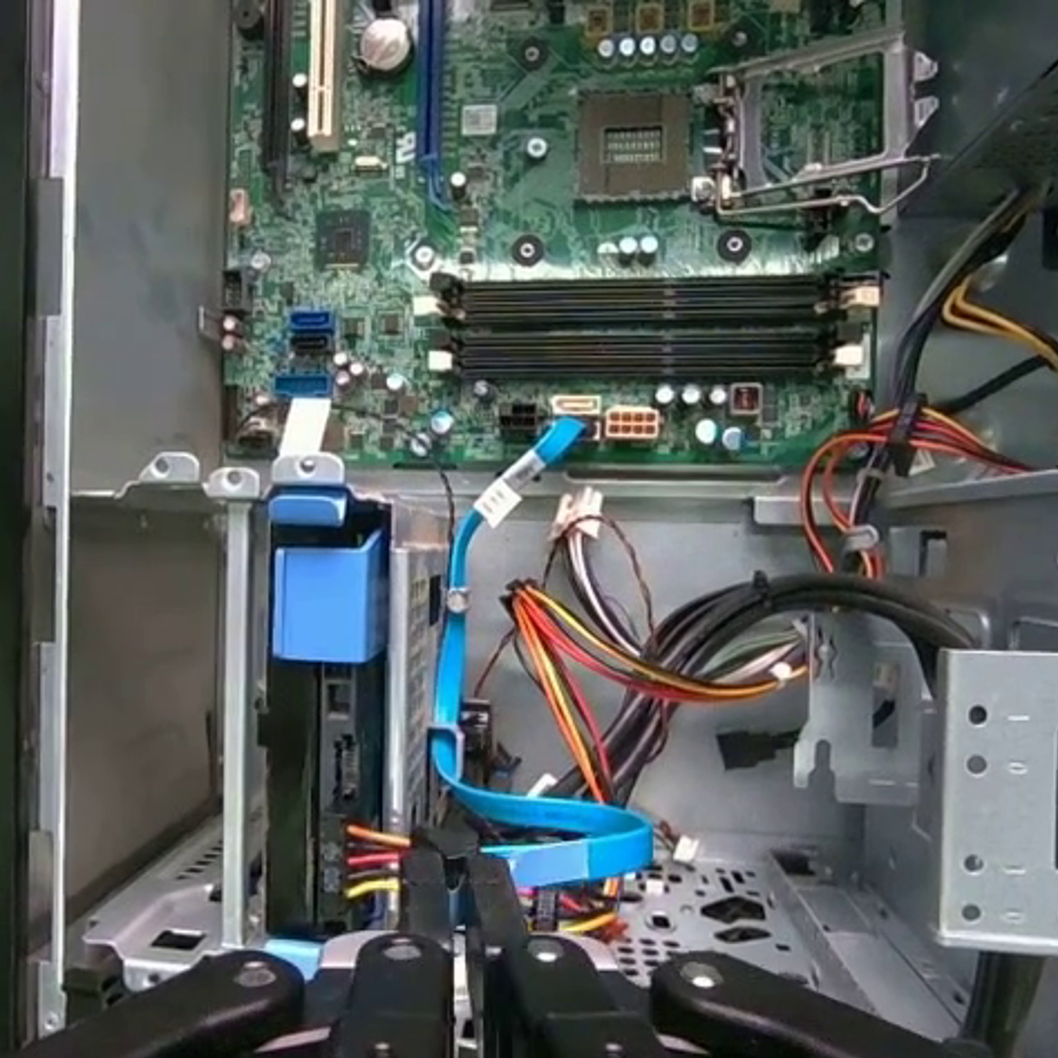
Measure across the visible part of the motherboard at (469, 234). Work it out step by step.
Physical size: about 24.2 cm
Edges: (229, 234), (880, 234)
Apparent size = 880 - 229 = 651 px
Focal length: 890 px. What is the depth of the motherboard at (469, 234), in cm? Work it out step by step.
Depth = focal length * physical size / apparent size = 890 * 24.2 / 651 = 33.1 cm
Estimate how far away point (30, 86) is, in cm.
20.0
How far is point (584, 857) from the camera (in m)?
0.165
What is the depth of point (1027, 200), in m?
0.289
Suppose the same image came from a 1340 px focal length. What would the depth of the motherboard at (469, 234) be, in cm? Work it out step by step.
Depth = focal length * physical size / apparent size = 1340 * 24.2 / 651 = 49.8 cm
